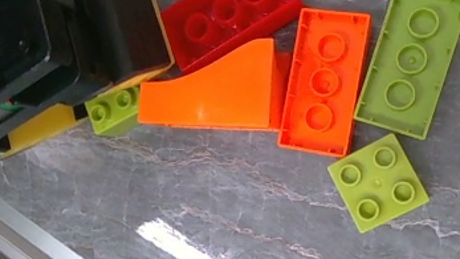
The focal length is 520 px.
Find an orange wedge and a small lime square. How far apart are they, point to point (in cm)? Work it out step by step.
Orange wedge: pixel (216, 93), depth ≈ 22.8 cm
Small lime square: pixel (378, 181), depth ≈ 21.6 cm
Gap across the image ≈ 7.8 cm
Depth gap = 22.8 - 21.6 = 1.2 cm
Distance = √(gap across the image² + depth gap²) = √(7.8² + 1.2²) = 7.9 cm
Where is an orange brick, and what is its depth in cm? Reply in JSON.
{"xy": [325, 80], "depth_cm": 23.4}
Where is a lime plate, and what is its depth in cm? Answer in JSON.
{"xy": [412, 57], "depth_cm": 22.3}
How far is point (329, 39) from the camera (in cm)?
23.4
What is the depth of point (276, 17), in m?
0.236
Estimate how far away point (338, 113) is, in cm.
23.1
